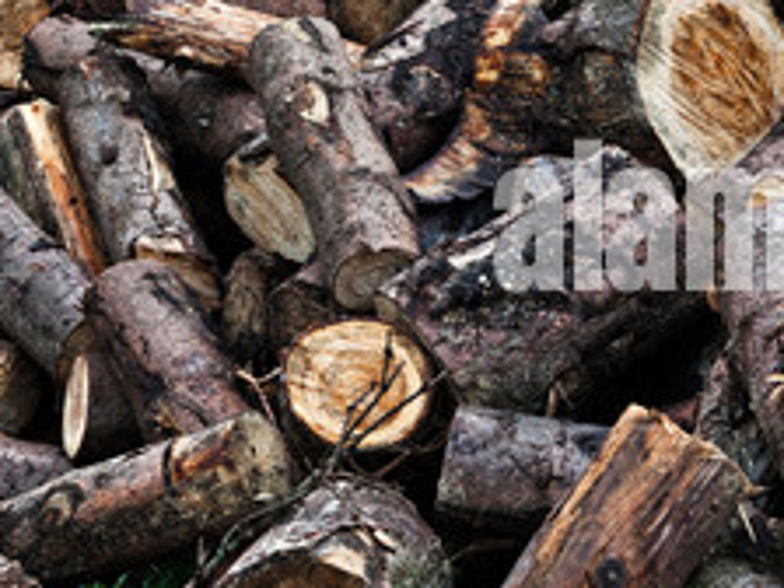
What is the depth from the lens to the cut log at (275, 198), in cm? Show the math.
Edge pixels: (239, 146), (302, 264)
Actual span across the line of sight: about 34.9 cm
Span in pixels = sqrt((302 - 239)^2 + (264 - 146)^2) = 134 px
Focal length: about 1960 px
Depth = focal length * actual span / span in pixels = 1960 * 34.9 / 134 = 510.5 cm
